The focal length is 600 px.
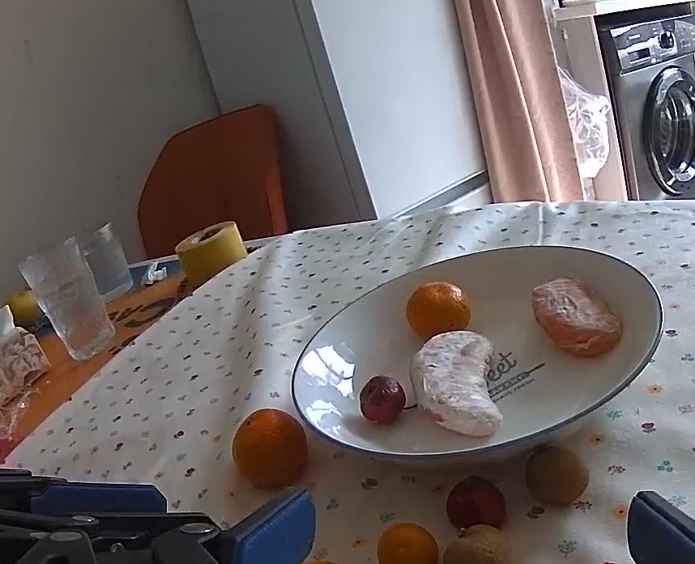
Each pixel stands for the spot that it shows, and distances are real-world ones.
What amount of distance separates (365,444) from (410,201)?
999 mm

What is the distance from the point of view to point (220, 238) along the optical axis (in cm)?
70.4

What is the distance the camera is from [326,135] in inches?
47.53

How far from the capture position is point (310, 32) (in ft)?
3.635

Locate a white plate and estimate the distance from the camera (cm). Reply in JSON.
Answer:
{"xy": [639, 296], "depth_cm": 30.9}

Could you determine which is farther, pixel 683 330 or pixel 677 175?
pixel 677 175

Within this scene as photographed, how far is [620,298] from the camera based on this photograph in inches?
12.84

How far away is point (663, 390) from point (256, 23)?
1.195 metres

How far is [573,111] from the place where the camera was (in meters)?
1.398

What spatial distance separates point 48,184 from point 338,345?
123.9 cm

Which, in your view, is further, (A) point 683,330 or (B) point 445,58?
(B) point 445,58

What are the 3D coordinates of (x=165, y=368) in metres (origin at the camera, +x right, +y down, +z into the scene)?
(-0.164, 0.072, 0.519)

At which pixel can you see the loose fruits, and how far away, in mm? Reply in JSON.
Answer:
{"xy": [408, 553], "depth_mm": 225}

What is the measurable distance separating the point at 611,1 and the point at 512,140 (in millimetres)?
616

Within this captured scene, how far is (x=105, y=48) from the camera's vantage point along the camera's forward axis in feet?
4.480

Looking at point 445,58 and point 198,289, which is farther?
point 445,58

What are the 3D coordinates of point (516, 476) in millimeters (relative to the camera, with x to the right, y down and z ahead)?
(78, 91, 265)

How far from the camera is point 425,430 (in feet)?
1.017

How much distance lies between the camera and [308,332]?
48.8 cm
